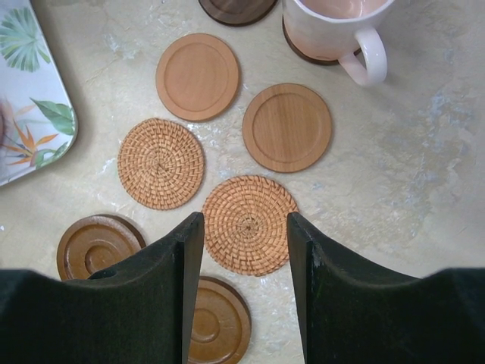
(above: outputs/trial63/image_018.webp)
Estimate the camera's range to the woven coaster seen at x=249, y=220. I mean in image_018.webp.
314mm.

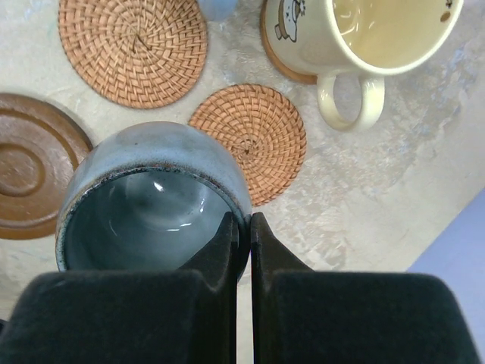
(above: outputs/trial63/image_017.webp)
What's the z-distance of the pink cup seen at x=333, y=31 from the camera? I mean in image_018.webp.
It's 215mm away.

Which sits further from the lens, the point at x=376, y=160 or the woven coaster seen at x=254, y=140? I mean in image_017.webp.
The point at x=376, y=160 is more distant.

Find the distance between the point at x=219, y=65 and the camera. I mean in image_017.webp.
It's about 232mm away.

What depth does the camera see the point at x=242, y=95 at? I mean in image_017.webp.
Depth: 239mm.

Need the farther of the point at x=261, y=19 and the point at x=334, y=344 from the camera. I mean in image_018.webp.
The point at x=261, y=19, it's more distant.

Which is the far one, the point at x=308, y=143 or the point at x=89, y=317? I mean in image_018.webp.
The point at x=308, y=143 is the farther one.

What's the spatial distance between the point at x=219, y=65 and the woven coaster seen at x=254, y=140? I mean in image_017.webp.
The distance is about 66mm.

